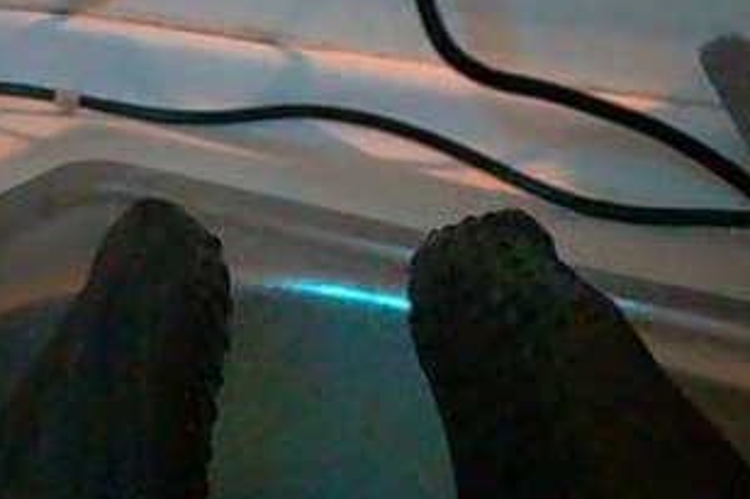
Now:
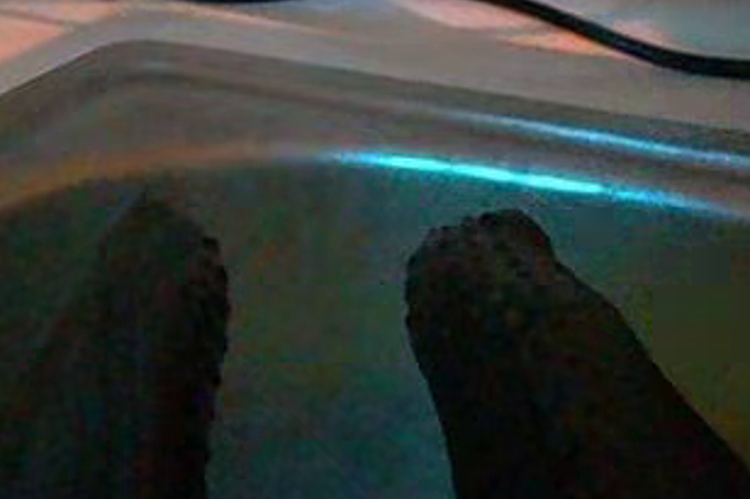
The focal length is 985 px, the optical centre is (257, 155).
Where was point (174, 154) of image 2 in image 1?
hidden
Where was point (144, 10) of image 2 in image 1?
[102, 128]
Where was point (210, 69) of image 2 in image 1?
[158, 193]
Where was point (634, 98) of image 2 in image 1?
hidden
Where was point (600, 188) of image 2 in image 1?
hidden
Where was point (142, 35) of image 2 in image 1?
[97, 155]
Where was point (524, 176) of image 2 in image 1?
hidden
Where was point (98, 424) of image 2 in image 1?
on the gripper
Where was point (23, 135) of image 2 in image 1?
out of view
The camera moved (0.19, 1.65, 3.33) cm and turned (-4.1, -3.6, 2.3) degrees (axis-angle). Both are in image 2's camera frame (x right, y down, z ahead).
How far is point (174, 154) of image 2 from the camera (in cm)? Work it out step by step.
Match in image 1: hidden, so can't triangulate
Depth ≈ 27.0 cm
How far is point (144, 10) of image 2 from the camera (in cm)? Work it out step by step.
Match in image 1: (102, 128)
Lens distortion: small
Without the rotation = (102, 128) rotated by (4.1, 3.6, -2.3) degrees = (162, 63)
Parallax in y = 63 − 10 = 53 px
Pixels from centre = 63 − 155 = -92 px
Depth = (focal length × move down − pixels from centre × move ahead) / parallax = (985 × 1.65 − (-92) × 3.33) / 53 = (1625.25 − (-306.36)) / 53 = 1931.61 / 53 = 36.4 cm
